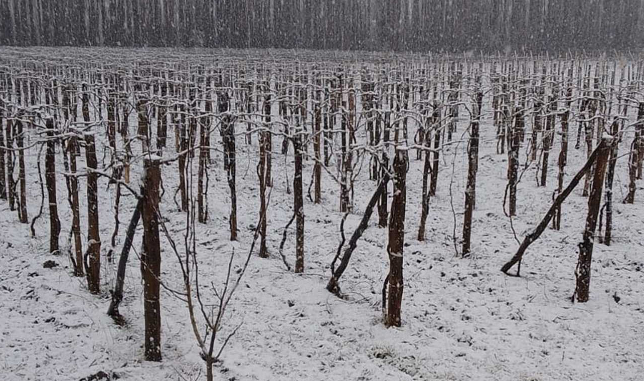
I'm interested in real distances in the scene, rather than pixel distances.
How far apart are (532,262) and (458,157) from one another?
5.18m

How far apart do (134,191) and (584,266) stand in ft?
12.5

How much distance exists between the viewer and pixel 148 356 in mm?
4611

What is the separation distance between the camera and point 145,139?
20.1 ft

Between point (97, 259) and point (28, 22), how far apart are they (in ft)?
143

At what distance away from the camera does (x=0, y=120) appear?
8.44 meters

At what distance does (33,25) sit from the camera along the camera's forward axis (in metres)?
43.2

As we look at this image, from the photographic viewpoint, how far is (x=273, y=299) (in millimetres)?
5734

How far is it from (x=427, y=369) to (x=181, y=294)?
2.02 m

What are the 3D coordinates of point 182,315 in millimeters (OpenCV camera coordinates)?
(-1163, 1051, 5358)

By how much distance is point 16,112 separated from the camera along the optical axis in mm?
7314

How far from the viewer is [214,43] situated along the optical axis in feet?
135

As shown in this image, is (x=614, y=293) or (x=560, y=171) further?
(x=560, y=171)

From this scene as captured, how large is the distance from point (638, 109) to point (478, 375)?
17.5 ft

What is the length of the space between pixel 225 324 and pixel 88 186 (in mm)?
1672

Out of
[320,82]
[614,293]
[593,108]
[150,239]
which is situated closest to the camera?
[150,239]

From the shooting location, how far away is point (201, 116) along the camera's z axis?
272 inches

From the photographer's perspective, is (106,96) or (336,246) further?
(106,96)

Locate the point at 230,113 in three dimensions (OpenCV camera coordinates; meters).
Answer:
(-0.94, -0.80, 6.65)

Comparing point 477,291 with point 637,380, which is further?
point 477,291

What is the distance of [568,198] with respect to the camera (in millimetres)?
8567

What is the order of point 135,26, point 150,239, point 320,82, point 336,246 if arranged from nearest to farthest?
point 150,239, point 336,246, point 320,82, point 135,26

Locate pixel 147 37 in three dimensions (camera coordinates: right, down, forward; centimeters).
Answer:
(-1124, -988, 4193)
